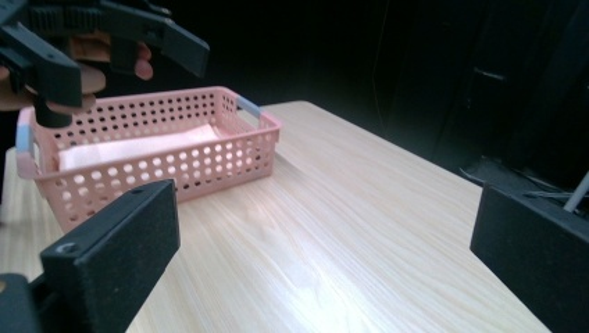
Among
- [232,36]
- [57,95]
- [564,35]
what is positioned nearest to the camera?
[57,95]

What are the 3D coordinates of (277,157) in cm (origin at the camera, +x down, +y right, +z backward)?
(-1.5, -2.9, -52.6)

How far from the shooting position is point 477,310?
290mm

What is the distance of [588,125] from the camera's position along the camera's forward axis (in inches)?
68.74

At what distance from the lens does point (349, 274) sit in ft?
1.04

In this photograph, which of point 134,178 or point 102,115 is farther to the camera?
point 102,115

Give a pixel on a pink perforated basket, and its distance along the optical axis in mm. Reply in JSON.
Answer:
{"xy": [160, 160], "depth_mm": 348}

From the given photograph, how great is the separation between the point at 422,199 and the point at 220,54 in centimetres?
105.6

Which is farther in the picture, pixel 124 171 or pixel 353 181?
pixel 353 181

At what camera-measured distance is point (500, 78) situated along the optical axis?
5.005 feet

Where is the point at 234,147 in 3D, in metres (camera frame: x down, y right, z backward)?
(-0.025, -0.079, -0.401)

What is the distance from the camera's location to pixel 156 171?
13.97 inches

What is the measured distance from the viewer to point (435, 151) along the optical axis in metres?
1.67

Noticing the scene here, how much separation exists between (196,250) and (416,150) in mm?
1632

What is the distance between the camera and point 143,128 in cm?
51.2

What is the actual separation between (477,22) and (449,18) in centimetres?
11.8

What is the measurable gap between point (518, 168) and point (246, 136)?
7.472 ft

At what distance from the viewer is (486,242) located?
8.1 cm
